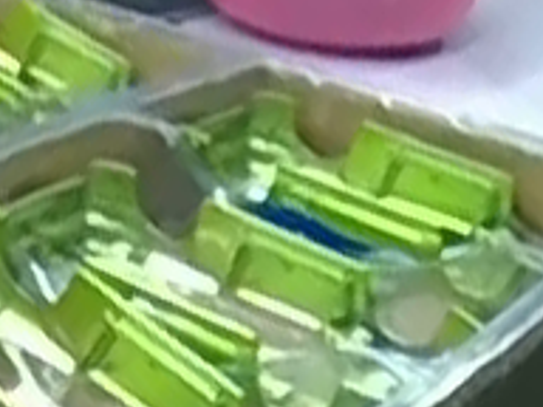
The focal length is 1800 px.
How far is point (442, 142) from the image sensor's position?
541mm

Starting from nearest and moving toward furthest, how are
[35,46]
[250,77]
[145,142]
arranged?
[145,142]
[250,77]
[35,46]

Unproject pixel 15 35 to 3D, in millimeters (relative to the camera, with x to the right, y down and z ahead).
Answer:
(-88, -58, 620)

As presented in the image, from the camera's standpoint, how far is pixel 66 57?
1.997 feet

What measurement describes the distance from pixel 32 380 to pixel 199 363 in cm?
4.6

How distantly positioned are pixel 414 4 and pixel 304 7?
0.188ft

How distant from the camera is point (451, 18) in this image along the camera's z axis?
95.5cm

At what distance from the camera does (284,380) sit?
1.392 feet

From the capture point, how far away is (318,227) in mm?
505

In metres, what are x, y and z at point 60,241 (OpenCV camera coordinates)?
(-0.057, 0.010, 0.486)

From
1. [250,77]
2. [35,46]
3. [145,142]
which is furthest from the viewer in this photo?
[35,46]

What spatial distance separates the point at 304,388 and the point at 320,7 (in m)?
0.52

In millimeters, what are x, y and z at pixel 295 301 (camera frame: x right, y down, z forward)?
(6, 25, 467)

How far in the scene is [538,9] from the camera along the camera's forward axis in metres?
1.33

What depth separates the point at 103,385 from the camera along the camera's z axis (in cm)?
42.3

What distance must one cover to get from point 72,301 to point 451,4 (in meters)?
0.56

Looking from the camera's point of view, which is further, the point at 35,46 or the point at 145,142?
the point at 35,46

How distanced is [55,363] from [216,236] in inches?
2.74

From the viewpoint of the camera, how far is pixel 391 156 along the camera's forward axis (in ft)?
1.80

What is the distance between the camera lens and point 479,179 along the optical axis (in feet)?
1.75

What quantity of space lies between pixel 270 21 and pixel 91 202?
1.519 feet
